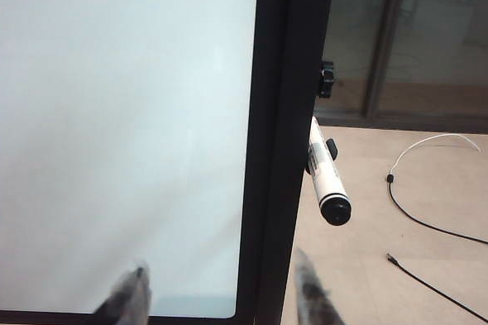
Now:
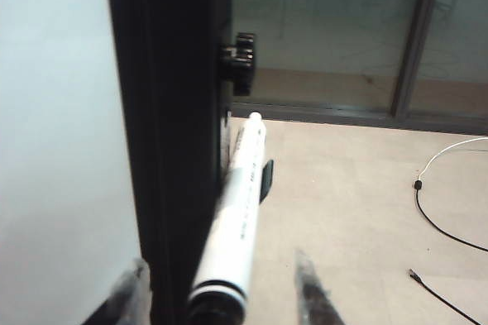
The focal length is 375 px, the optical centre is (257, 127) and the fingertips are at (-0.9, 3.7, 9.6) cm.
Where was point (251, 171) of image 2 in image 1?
[323, 145]
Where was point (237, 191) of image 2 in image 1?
[323, 154]
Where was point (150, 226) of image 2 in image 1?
[255, 183]
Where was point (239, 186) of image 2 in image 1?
[323, 152]
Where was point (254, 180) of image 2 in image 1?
[327, 149]
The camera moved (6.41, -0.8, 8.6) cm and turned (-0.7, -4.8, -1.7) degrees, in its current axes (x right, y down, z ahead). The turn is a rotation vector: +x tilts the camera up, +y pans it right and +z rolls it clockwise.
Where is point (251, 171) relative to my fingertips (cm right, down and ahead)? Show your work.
In image 1: (323, 145)
Lens distortion: small
Corrected for the turn = (323, 145) rotated by (0.7, 4.8, 1.7) degrees = (355, 143)
Disparity in x = 355 - 251 = 104 px
Pixels from centre = 355 - 257 = 98 px
Depth = (focal length * move right - pixels from centre * move ahead) / disparity = (375 * 6.41 - 98 * 8.6) / 104 = (2403.75 - 842.8) / 104 = 1560.95 / 104 = 15.0 cm
Right of the camera = (x - centre x) * depth / focal length = (251 - 257) * 15.0 / 375 = -0.2 cm
Down from the camera = (y - centre y) * depth / focal length = (171 - 127) * 15.0 / 375 = 1.8 cm
Offset = (right, down, depth) - fingertips = (-0.2, 1.8, 15.0) - (-0.9, 3.7, 9.6) = (0.7, -1.9, 5.4) cm
If I closed now, would that point be between the fingertips? no
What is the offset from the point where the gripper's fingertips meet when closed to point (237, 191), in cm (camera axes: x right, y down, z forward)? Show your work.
In image 1: (323, 154)
Lens distortion: small
Corrected for the turn = (323, 154) rotated by (0.7, 4.8, 1.7) degrees = (355, 152)
Disparity in x = 355 - 237 = 118 px
Pixels from centre = 355 - 257 = 98 px
Depth = (focal length * move right - pixels from centre * move ahead) / disparity = (375 * 6.41 - 98 * 8.6) / 118 = (2403.75 - 842.8) / 118 = 1560.95 / 118 = 13.2 cm
Right of the camera = (x - centre x) * depth / focal length = (237 - 257) * 13.2 / 375 = -0.7 cm
Down from the camera = (y - centre y) * depth / focal length = (191 - 127) * 13.2 / 375 = 2.3 cm
Offset = (right, down, depth) - fingertips = (-0.7, 2.3, 13.2) - (-0.9, 3.7, 9.6) = (0.2, -1.4, 3.6) cm
If I closed now, would that point be between the fingertips? no
